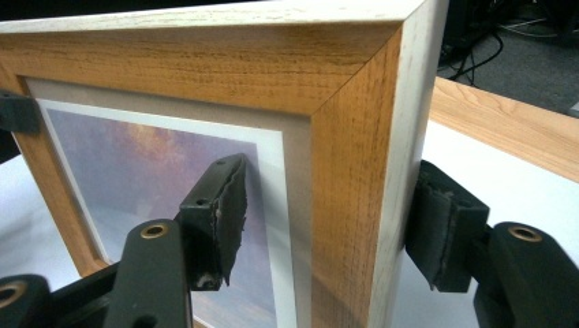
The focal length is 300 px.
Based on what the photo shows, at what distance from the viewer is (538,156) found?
0.263 meters

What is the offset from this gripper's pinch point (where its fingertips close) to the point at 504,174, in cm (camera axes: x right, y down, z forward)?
(16.4, 0.2, 12.4)

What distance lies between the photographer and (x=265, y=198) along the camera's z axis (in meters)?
0.096

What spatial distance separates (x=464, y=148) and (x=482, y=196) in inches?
2.12

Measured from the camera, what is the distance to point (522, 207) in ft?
0.704

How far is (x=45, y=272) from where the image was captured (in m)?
0.270

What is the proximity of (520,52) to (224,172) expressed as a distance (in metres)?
1.719

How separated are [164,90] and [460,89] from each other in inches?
14.21

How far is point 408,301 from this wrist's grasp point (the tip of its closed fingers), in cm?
13.0

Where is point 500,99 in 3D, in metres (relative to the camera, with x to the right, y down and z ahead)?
(0.233, -0.071, 0.324)

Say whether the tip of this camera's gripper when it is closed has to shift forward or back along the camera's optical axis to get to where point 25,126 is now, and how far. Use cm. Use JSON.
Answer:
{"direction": "forward", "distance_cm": 5.8}

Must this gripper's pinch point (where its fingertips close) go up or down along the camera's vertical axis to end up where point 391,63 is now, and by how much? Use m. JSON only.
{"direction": "up", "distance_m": 0.025}

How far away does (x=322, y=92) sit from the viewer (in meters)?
0.066

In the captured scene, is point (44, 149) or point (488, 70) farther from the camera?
point (488, 70)

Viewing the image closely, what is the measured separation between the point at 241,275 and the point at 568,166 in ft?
0.949

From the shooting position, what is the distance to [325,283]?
92 mm

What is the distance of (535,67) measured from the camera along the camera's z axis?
1.247 meters

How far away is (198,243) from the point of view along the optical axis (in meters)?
0.072

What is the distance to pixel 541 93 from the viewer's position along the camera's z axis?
3.727ft

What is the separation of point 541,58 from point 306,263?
5.521ft

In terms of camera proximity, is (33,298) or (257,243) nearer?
(33,298)

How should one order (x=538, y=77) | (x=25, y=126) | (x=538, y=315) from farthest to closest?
(x=538, y=77)
(x=25, y=126)
(x=538, y=315)

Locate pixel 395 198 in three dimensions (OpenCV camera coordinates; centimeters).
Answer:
(2.5, 0.8, 7.0)

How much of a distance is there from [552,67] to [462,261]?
161.1 centimetres

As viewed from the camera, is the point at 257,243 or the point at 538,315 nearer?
the point at 538,315

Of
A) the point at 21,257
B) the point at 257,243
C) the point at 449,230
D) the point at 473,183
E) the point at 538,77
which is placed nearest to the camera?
the point at 449,230

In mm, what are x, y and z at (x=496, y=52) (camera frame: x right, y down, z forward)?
(964, -516, 1368)
